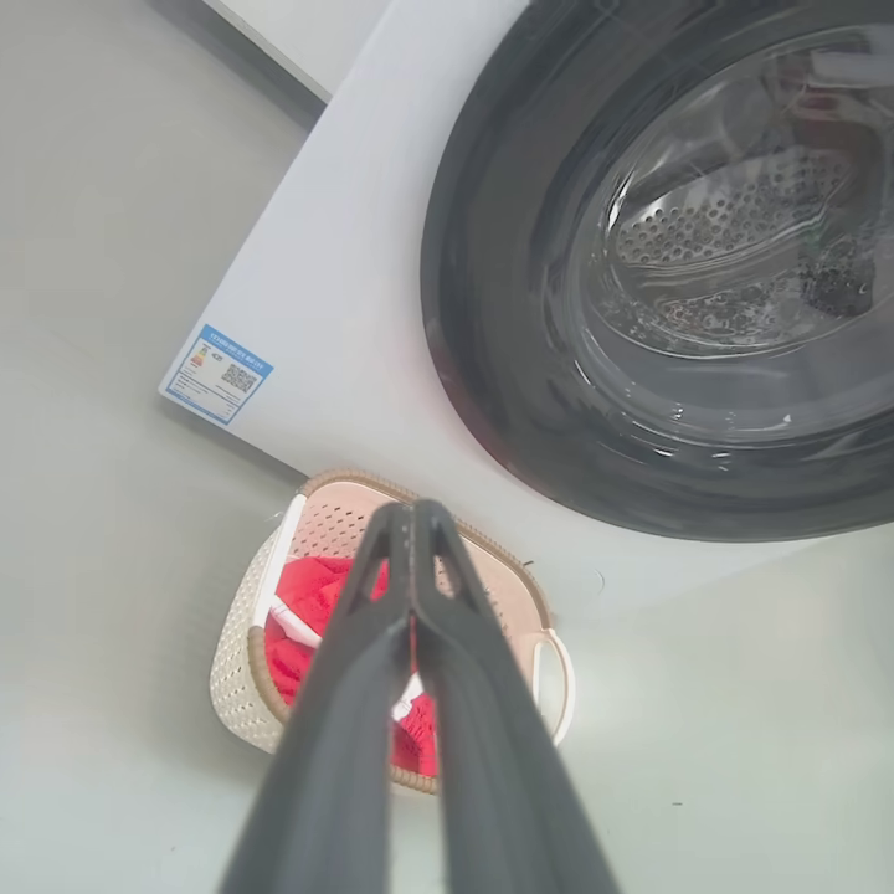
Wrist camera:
Question: Give me the width of the blue sticker at (220, 374), please. Tell me briefly.
Answer: I'd say 7 centimetres.

